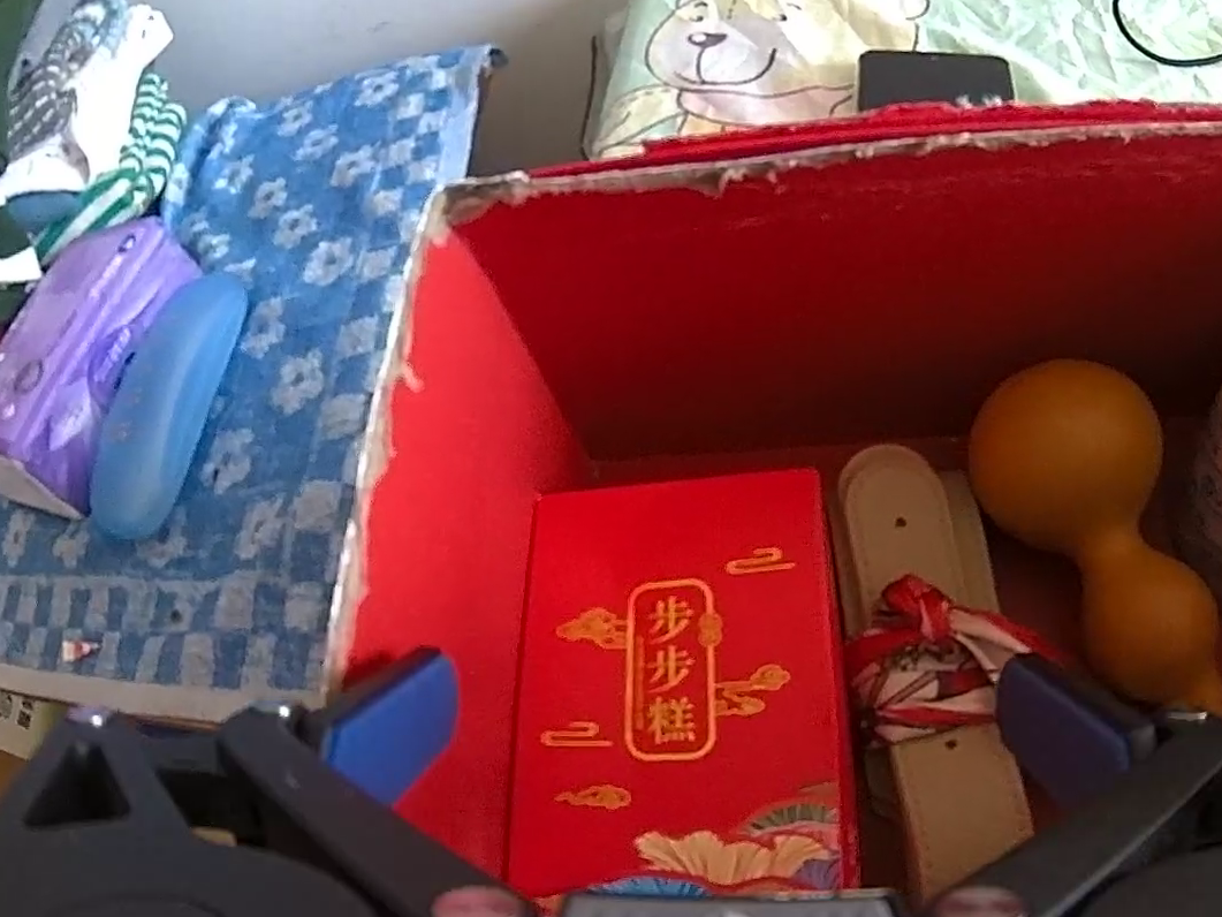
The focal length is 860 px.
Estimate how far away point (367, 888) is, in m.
0.06
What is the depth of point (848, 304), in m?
0.22
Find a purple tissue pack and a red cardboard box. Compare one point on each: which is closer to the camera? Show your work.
Purple tissue pack: pixel (31, 415), depth ≈ 30.6 cm
Red cardboard box: pixel (678, 705), depth ≈ 20.3 cm
Compare the depths: 20.3 < 30.6
Closer: red cardboard box
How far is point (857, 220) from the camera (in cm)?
19.4
